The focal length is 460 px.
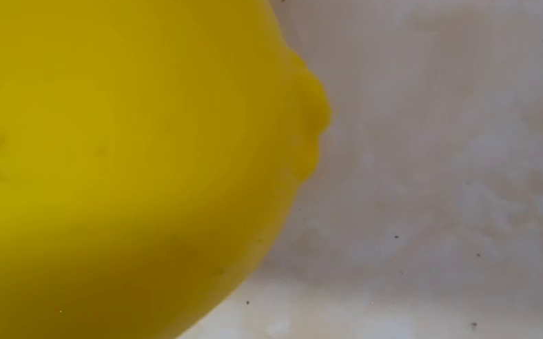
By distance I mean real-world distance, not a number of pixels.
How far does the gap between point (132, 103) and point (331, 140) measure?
110 millimetres

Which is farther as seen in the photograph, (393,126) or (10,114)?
(393,126)

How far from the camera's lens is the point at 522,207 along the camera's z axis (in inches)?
6.93

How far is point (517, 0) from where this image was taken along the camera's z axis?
0.176m

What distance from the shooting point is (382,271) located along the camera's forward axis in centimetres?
16.9

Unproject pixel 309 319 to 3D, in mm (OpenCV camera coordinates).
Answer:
(12, 49, 164)

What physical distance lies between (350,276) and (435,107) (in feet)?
0.198

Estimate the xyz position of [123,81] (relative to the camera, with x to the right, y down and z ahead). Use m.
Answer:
(-0.021, -0.011, 0.063)

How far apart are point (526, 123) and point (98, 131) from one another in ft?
0.515

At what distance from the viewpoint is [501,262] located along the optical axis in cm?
17.5

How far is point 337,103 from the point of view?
16.7 centimetres

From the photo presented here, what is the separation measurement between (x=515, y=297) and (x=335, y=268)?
0.062 meters

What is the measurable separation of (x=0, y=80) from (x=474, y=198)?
157mm

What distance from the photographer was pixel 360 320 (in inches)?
6.58

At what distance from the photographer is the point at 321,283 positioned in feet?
0.542

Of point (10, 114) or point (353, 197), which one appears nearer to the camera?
point (10, 114)

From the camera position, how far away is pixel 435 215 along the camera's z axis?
0.563ft

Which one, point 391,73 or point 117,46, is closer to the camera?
point 117,46

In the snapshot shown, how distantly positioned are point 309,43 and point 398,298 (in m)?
0.087

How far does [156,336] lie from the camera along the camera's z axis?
0.258ft

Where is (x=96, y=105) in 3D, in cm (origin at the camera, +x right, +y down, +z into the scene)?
(-2.4, -0.8, 6.1)
